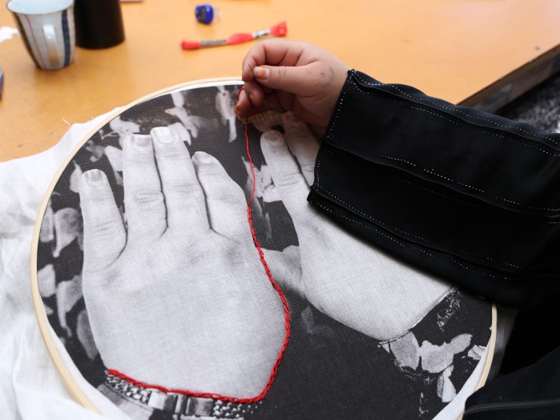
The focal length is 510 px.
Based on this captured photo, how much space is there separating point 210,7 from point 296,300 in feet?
2.43

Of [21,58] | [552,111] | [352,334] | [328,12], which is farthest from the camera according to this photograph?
[552,111]

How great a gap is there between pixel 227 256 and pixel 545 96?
124cm

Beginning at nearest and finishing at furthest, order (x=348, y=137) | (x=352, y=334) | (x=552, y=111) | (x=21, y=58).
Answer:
(x=352, y=334) → (x=348, y=137) → (x=21, y=58) → (x=552, y=111)

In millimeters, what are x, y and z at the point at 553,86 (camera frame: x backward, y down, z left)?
(-1499, -357, -787)

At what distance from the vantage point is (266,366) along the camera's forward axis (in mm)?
517

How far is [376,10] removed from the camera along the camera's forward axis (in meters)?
1.18

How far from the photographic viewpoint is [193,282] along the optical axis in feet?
1.85

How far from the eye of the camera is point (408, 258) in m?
0.63

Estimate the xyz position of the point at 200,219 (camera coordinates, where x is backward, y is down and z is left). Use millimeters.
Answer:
(-624, 11, 96)

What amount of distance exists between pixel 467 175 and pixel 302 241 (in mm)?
218

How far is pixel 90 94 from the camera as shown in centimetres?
89

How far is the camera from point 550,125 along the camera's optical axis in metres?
1.35

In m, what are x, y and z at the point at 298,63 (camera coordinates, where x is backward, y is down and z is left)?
(-0.76, -0.21, -0.03)

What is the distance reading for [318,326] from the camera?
56 cm

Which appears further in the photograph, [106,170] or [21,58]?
[21,58]

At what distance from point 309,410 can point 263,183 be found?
11.9 inches

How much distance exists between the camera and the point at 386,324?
1.87 feet

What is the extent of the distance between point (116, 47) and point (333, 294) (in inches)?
28.2

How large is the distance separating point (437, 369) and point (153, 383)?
11.6 inches

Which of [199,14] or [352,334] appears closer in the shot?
[352,334]

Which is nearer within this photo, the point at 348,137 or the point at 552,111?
the point at 348,137

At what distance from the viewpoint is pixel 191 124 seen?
0.73 meters
